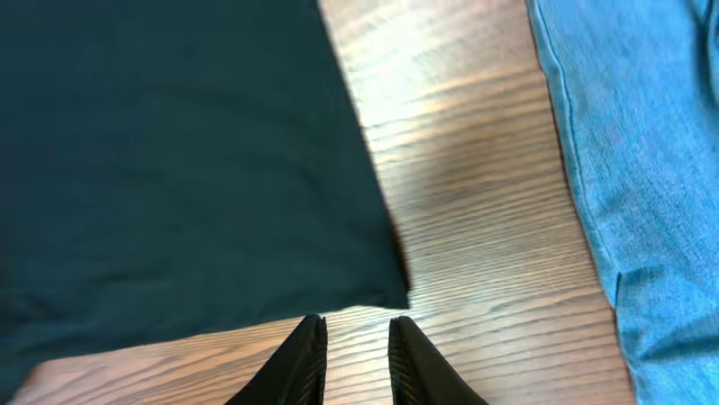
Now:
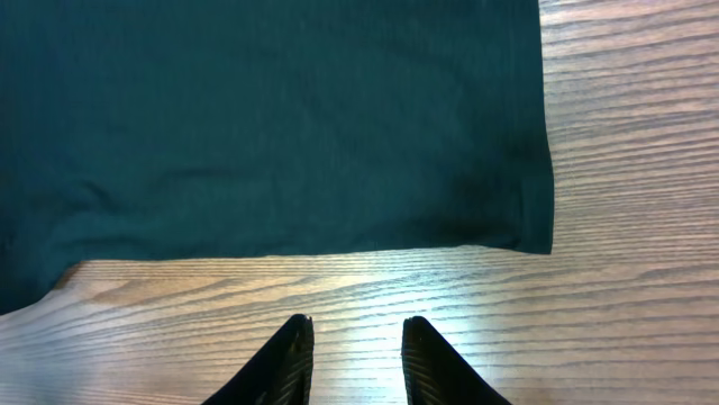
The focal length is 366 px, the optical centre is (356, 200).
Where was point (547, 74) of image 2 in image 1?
[377, 164]
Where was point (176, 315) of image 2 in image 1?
[135, 392]
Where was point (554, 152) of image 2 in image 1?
[399, 224]
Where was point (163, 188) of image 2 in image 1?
[92, 292]
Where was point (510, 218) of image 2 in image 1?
[378, 281]
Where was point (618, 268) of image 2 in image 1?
[472, 307]
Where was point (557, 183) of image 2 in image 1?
[408, 248]
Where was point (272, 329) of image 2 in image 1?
[216, 391]
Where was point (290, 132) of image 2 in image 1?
[184, 234]
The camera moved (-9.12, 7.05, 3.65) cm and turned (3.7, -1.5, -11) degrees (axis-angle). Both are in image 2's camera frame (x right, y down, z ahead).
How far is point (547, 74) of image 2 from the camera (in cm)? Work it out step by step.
Same point in image 1: (377, 164)
Lens distortion: small
Corrected for the turn = (377, 164) rotated by (-3.7, 1.5, 11) degrees = (391, 193)
Parallax in x = 391 - 547 = -156 px
Pixels from centre = 391 - 356 = 35 px
Depth = (focal length × move right - pixels from centre × move ahead) / parallax = (366 × (-9.12) - 35 × 3.65) / (-156) = (-3337.92 - 127.75) / (-156) = -3465.67 / (-156) = 22.2 cm
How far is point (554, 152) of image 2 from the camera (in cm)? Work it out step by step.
Same point in image 1: (399, 224)
Lens distortion: small
Corrected for the turn = (399, 224) rotated by (-3.7, 1.5, 11) degrees = (401, 257)
Parallax in x = 401 - 554 = -153 px
Pixels from centre = 401 - 356 = 45 px
Depth = (focal length × move right - pixels from centre × move ahead) / parallax = (366 × (-9.12) - 45 × 3.65) / (-153) = (-3337.92 - 164.25) / (-153) = -3502.17 / (-153) = 22.9 cm
